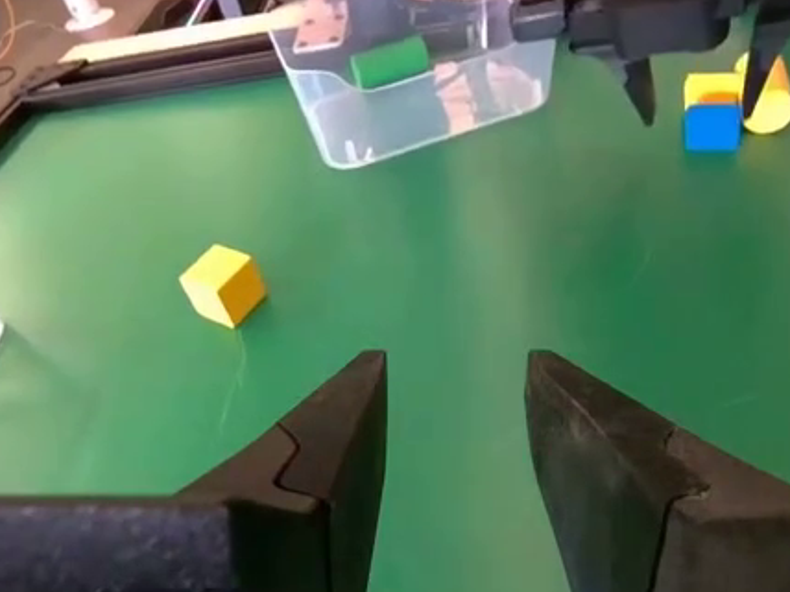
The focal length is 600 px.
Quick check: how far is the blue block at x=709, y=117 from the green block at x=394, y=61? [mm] Around 234 millimeters.
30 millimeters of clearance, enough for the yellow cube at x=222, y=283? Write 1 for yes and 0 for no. 0
